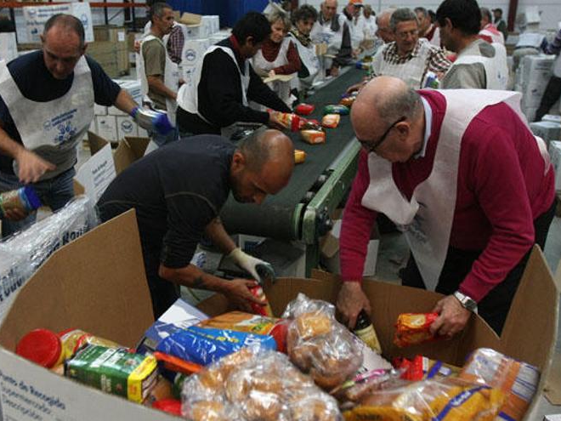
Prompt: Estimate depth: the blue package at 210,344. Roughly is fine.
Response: around 58 inches

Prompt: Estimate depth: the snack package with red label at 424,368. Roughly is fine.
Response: around 65 inches

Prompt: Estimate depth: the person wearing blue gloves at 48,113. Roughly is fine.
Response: around 111 inches

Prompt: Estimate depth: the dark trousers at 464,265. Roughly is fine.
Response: around 89 inches

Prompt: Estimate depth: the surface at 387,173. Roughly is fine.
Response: around 82 inches

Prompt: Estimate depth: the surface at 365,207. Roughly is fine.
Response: around 86 inches

